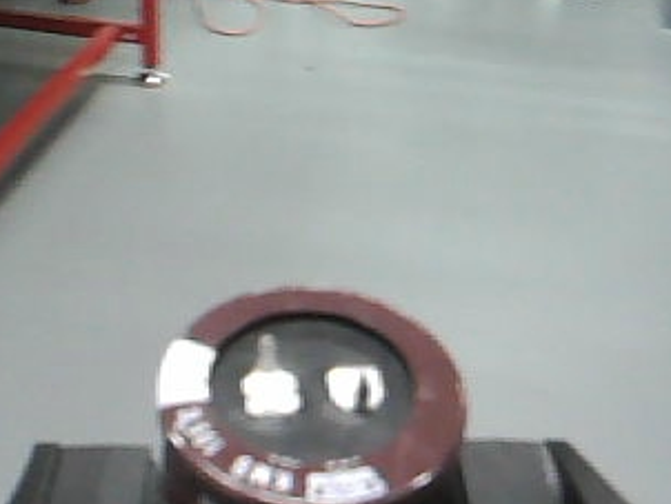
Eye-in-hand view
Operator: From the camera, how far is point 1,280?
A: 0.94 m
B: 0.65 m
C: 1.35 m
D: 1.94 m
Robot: D
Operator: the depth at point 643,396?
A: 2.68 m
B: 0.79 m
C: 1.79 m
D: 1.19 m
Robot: C
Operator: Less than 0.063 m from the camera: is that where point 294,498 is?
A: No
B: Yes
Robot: A
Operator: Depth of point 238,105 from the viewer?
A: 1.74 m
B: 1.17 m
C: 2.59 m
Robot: C
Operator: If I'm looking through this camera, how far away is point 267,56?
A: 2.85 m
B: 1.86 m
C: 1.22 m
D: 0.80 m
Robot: A
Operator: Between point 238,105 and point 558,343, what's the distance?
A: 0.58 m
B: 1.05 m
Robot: B
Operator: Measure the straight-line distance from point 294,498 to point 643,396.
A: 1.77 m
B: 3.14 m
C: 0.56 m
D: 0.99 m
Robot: A
